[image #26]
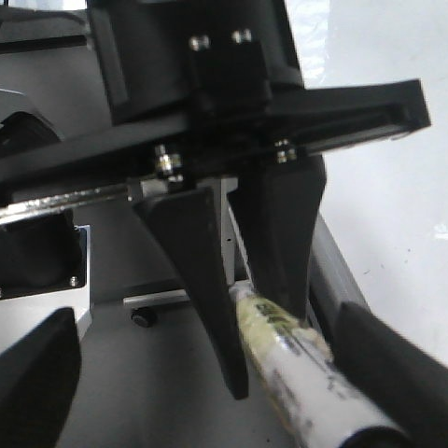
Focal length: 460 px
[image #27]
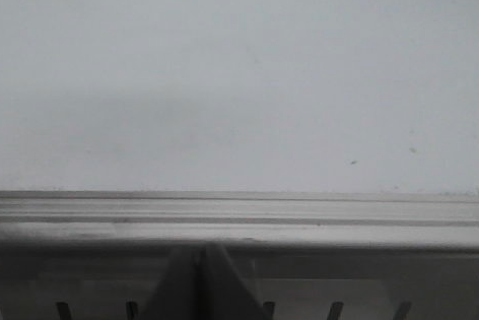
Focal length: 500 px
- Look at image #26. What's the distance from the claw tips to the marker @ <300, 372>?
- roughly 2.5 centimeters
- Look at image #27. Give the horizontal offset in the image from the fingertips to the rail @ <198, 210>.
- left: 0.1 centimeters
